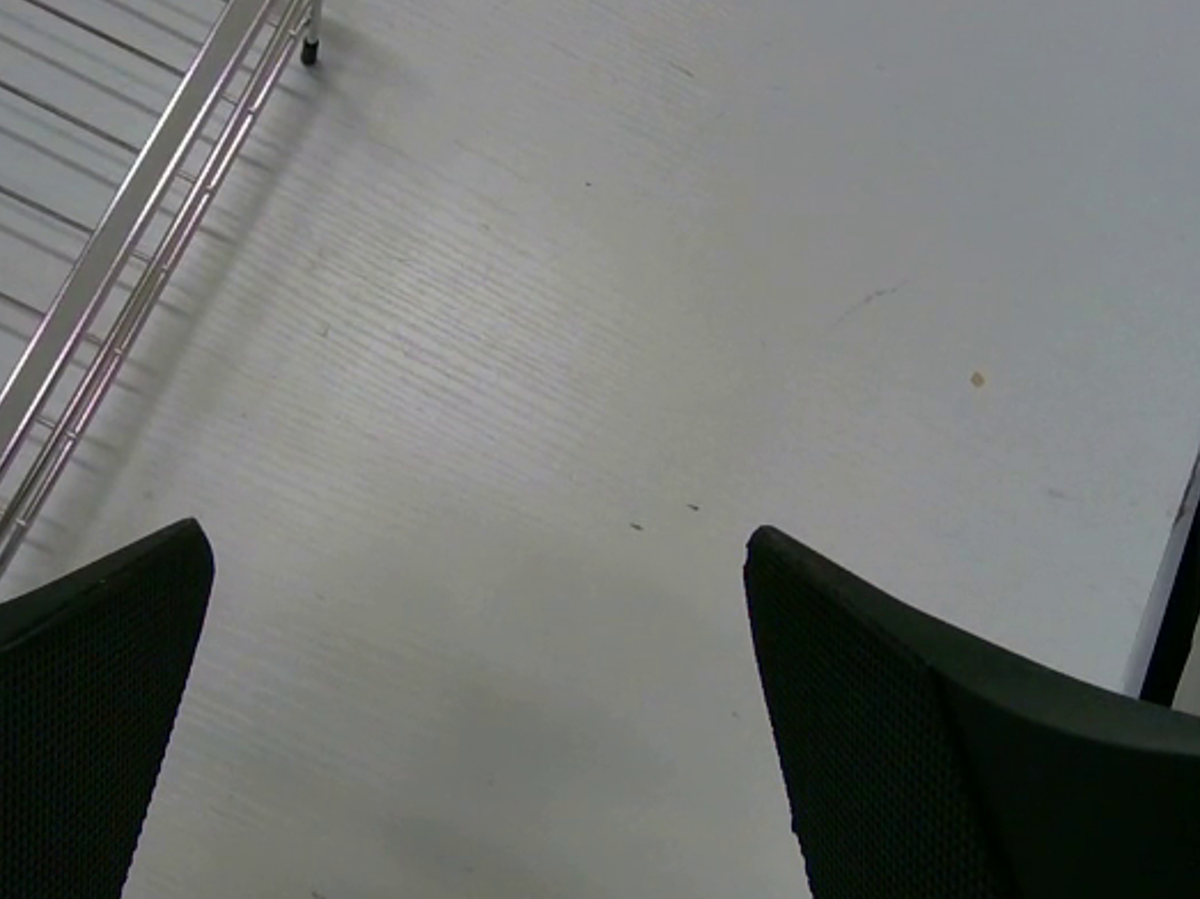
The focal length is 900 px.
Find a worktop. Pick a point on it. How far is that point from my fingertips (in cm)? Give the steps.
Where the fingertips would meet: at (476, 547), depth ≈ 14.9 cm
Worktop: at (698, 296), depth ≈ 32.9 cm
Forward = object depth - fingertip depth = 32.9 - 14.9 = 18.0 cm
Right of the fingertips ≈ 7.4 cm
Down from the fingertips ≈ -7.1 cm
Straight-line distance = √(forward² + right² + down²) = √(18.0² + 7.4² + (-7.1)²) = 20.7 cm
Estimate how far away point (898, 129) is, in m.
0.346
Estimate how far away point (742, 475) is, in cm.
32.3
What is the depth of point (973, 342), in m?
0.339
